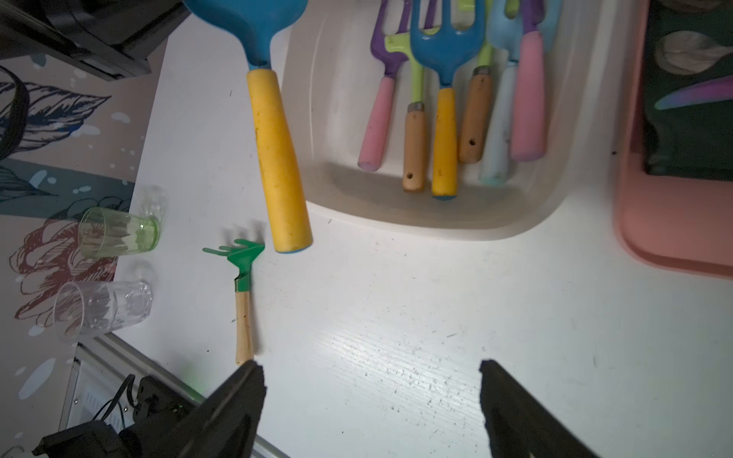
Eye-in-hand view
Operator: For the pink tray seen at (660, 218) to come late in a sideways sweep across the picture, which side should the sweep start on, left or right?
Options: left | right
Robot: left
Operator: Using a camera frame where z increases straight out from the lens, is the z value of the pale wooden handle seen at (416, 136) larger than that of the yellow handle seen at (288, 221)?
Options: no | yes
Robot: yes
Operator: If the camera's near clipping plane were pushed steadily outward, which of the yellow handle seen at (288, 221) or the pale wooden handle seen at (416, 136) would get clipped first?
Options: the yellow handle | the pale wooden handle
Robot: the yellow handle
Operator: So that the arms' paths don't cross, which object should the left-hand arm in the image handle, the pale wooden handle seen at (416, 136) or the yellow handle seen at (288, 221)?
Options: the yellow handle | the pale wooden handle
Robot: the yellow handle
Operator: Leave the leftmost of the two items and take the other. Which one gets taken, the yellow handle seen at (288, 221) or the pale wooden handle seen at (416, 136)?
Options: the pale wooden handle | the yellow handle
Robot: the pale wooden handle
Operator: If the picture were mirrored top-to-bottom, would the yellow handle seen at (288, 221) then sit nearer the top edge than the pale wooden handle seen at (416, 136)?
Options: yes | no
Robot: yes
